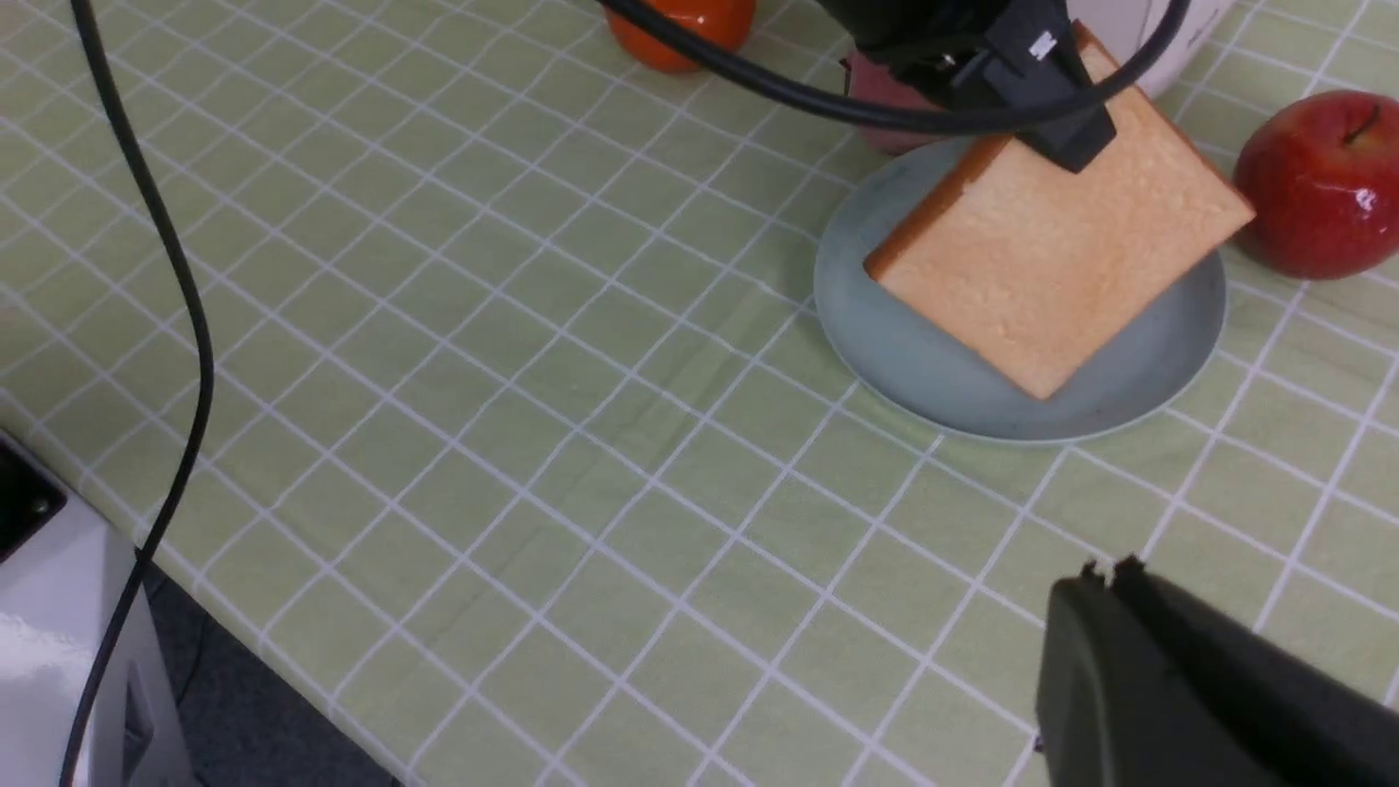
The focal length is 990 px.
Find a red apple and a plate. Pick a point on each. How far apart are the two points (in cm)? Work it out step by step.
Red apple: at (1318, 160), depth ~ 41.9 cm
Plate: at (910, 362), depth ~ 47.1 cm
Difference across the image ~ 18.1 cm
Depth difference = 47.1 - 41.9 = 5.2 cm
Straight-line distance = sqrt(difference across the image**2 + depth difference**2) = sqrt(18.1**2 + 5.2**2) = 18.8 cm
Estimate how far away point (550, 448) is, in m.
0.47
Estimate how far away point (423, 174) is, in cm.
59.4
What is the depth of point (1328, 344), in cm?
44.7
